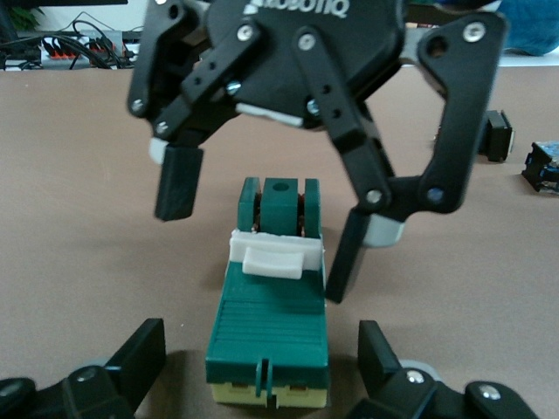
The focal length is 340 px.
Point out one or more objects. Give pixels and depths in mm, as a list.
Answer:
- load switch (272, 324): 126 mm

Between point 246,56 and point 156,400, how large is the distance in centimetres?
14.0

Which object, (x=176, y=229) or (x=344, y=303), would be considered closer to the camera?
(x=344, y=303)

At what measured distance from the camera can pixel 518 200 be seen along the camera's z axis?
25.4cm

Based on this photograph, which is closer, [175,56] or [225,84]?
[225,84]

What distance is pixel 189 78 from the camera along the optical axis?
5.58 inches

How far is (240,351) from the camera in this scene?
0.118 m

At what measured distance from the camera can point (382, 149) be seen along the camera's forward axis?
12.3 cm

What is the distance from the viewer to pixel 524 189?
268 mm

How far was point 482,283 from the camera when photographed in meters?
0.185

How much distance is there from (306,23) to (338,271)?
3.61 inches

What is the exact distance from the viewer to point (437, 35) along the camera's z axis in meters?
0.105

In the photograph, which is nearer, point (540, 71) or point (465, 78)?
point (465, 78)

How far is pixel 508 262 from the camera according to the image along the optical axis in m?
0.199

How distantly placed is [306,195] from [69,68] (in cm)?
72.0

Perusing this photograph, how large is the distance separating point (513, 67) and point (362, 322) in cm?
71.3

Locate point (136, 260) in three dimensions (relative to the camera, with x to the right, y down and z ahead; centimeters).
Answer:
(-8.7, 2.8, 20.2)

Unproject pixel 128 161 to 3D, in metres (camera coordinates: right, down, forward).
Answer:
(-0.143, -0.049, 0.314)
